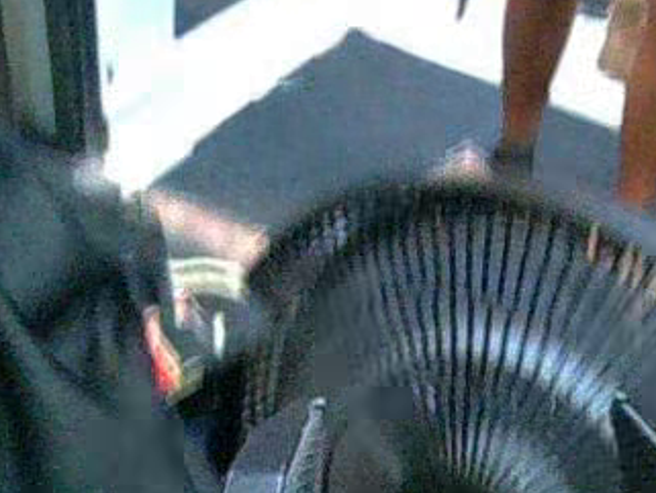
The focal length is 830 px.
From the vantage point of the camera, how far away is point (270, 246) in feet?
1.31

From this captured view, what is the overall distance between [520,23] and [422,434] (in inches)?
37.50

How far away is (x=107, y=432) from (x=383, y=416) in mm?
209

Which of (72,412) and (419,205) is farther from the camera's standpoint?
(419,205)

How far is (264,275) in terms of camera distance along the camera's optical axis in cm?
40.0

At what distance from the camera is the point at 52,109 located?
124.1 centimetres

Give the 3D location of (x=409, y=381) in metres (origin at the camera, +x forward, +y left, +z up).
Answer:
(0.385, -0.039, -0.064)

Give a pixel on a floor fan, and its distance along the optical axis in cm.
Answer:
(544, 424), 34.5 cm

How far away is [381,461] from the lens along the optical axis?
0.40m

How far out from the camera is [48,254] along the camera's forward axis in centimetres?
24.0

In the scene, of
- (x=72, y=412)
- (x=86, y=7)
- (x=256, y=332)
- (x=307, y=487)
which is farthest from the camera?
(x=86, y=7)

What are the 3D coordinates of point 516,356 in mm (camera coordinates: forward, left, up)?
(348, -81, -47)

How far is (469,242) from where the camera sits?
348mm

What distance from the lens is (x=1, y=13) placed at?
1122 mm

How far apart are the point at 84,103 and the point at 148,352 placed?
108.3 centimetres

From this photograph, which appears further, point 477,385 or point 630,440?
point 477,385

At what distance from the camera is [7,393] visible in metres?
0.20

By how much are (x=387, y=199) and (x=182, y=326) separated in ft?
0.37
